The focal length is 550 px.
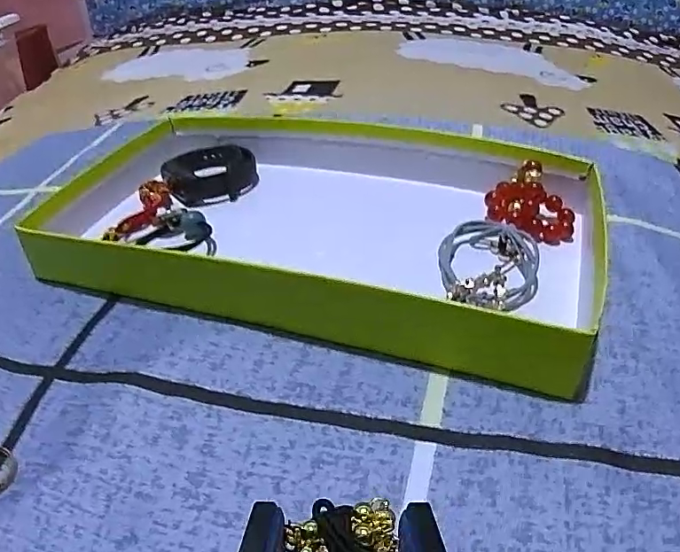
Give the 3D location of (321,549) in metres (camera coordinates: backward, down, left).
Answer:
(-0.106, 0.058, 0.004)

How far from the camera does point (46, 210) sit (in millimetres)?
275

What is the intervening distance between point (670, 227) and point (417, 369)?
0.197 meters

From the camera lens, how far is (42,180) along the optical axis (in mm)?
389

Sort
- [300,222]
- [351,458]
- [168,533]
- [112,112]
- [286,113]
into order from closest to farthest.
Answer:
[168,533] → [351,458] → [300,222] → [286,113] → [112,112]

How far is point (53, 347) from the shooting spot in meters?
0.223

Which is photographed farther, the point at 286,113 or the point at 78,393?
the point at 286,113

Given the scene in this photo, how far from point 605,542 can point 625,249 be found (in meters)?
0.172

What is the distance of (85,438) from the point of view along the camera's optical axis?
0.178 metres

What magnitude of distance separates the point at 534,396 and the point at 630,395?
0.131 ft

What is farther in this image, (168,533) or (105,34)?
(105,34)

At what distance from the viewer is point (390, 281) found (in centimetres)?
24.3

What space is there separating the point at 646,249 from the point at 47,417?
29.7cm

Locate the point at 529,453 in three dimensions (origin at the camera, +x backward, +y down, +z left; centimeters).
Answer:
(-16.5, 5.6, -6.3)

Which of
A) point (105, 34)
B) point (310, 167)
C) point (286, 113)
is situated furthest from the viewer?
point (105, 34)

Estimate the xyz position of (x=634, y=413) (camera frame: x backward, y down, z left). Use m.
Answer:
(-0.175, 0.046, -0.108)

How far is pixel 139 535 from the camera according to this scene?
0.146 meters

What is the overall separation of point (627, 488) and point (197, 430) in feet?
0.484

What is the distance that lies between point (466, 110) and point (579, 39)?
2.157ft

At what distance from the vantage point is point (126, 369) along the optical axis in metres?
0.206

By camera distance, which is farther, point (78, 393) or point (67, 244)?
point (67, 244)

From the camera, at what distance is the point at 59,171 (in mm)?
399

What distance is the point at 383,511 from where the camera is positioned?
0.370ft
